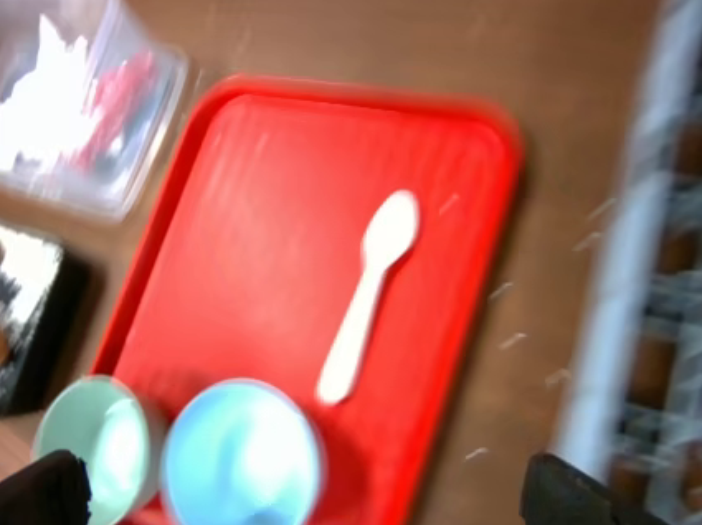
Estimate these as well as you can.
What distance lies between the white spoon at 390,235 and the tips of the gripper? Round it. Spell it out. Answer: Thirty-two centimetres.
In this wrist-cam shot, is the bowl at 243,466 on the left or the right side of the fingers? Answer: Left.
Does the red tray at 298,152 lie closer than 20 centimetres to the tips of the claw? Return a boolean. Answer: False
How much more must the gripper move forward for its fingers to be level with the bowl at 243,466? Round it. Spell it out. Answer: Twenty-four centimetres.
